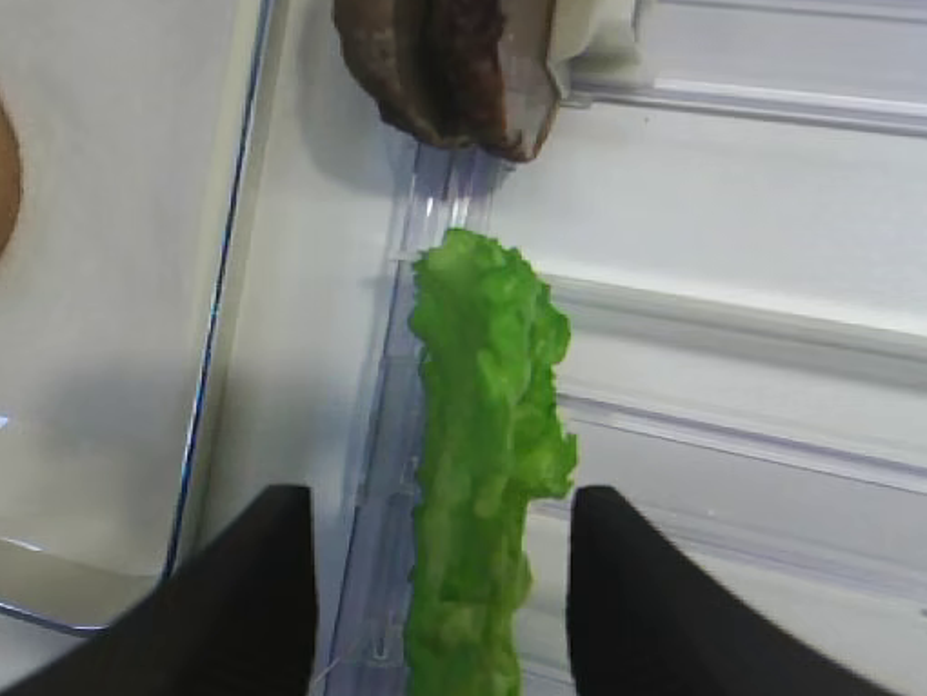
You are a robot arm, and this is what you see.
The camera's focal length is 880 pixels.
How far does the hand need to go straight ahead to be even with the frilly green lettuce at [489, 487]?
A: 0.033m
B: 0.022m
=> B
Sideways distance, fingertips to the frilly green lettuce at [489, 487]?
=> right: 0.007m
